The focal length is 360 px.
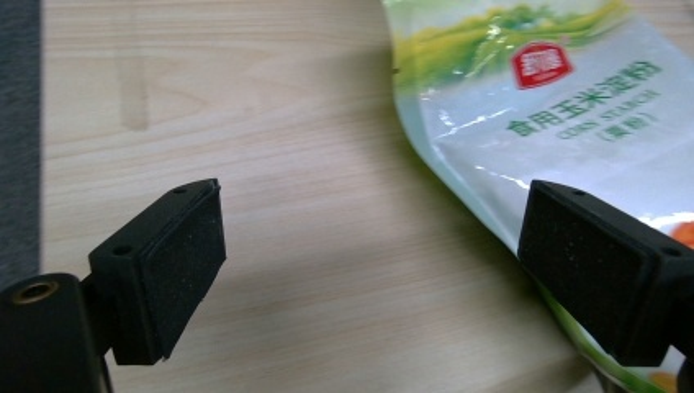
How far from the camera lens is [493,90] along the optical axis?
146mm

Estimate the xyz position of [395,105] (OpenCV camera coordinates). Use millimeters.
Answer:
(23, -41, 161)

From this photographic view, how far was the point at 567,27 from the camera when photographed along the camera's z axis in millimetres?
158

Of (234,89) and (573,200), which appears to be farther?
(234,89)

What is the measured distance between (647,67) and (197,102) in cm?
18.8

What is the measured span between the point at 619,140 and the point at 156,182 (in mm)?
177

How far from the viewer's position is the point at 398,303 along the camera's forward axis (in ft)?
0.434

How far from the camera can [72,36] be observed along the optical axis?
14.2 cm

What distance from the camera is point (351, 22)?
17.2 cm

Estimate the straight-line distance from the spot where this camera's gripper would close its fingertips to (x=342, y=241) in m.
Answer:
0.028

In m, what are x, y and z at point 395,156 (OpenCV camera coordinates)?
(0.021, -0.017, 0.152)

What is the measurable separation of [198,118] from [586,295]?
0.139m

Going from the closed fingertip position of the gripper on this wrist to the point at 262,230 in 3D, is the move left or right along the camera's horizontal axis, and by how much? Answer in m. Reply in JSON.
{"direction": "left", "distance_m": 0.041}

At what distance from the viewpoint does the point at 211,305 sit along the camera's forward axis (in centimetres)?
12.0

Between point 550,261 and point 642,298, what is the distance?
2.1 cm

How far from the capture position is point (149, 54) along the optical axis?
146 millimetres

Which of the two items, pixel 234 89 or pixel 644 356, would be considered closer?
pixel 644 356

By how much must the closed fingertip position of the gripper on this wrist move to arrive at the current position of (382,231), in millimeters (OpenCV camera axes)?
(4, 8, 28)

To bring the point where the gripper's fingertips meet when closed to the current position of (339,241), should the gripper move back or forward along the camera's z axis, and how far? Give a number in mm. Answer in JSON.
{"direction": "forward", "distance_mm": 23}

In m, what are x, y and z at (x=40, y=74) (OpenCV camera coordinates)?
(-0.116, -0.046, 0.134)

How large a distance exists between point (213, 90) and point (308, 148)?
0.151 feet

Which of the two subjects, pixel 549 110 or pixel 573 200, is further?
pixel 549 110

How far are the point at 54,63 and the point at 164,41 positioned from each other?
4.1cm

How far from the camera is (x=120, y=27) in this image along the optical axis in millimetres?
147

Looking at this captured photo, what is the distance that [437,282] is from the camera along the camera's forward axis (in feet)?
0.452
